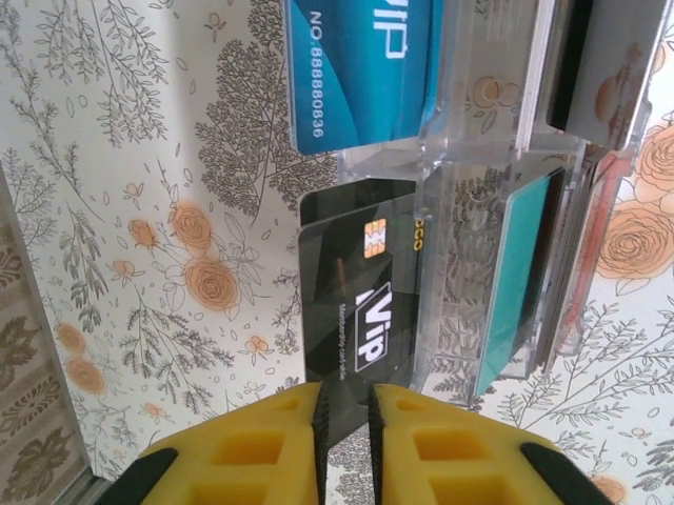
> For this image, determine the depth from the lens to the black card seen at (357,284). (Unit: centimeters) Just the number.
12.2
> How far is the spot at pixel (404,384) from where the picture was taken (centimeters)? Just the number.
15.7
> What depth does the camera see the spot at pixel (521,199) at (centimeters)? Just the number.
13.2
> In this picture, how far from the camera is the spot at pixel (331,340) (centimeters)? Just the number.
12.2
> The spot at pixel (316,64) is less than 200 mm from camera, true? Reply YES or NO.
YES
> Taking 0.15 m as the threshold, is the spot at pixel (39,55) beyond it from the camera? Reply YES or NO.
YES
